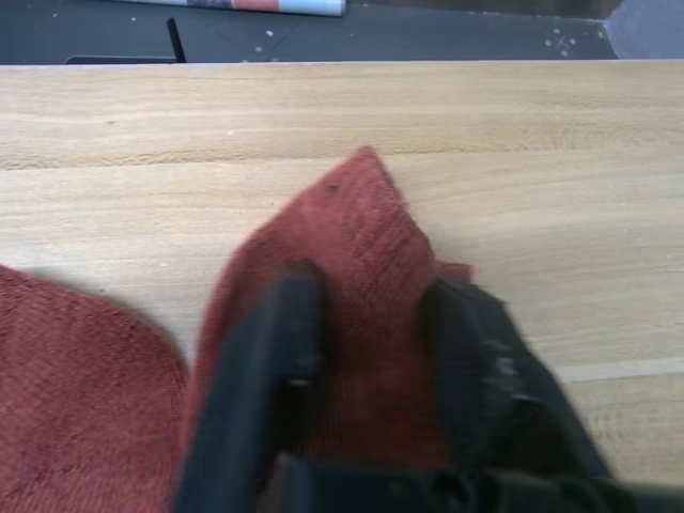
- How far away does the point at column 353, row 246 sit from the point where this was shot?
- 95 mm.
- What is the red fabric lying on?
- A light wooden surface
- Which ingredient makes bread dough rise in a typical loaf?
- Yeast
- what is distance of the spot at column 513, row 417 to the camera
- 65 mm.
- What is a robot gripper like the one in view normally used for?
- It is used to grasp, hold and move objects.
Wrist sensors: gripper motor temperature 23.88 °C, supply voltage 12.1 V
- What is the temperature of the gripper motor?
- The gripper motor temperature is 23.88 °C.
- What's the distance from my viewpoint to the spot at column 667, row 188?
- 145 mm.
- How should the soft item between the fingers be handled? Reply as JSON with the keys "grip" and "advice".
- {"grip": "gentle but firm", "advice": "Pinch a fold of the fabric and lift slowly so it does not slip or snag."}
